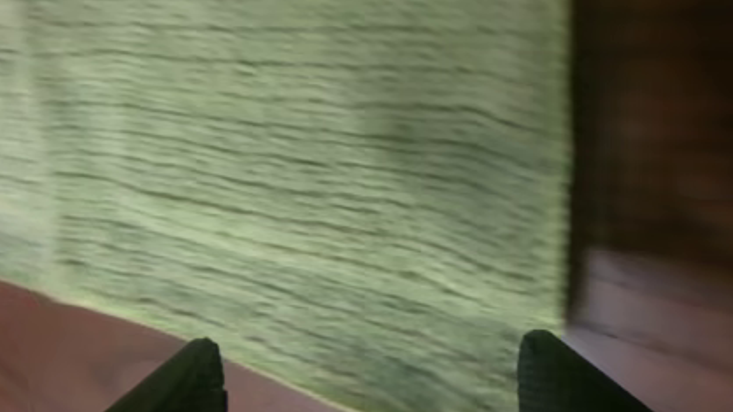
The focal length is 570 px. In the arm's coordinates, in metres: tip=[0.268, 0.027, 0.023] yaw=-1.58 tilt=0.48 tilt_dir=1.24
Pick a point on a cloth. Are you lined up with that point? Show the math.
Cloth: pixel (195, 85)
Spot straight below the gripper: (427, 294)
Offset right in the image ≈ -0.066 m
Offset up in the image ≈ 0.040 m
Image right, in the arm's axes = (cos(yaw), sin(yaw)) = (cos(-1.58), sin(-1.58)) = (-0.009, -1.000)
Image up, in the arm's axes = (-sin(yaw), cos(yaw)) = (1.000, -0.009)
Move = offset right × image right + offset up × image up = -0.066 × (-0.009, -1.000) + 0.040 × (1.000, -0.009) = (0.041, 0.066) m
New position = tip + move = (0.268, 0.027) + (0.041, 0.066) = (0.309, 0.093) m
Distance to move = √(0.041² + 0.066²) = 0.078 m
Lined up (within 0.02 m)? 0.078 ≥ 0.02, so no
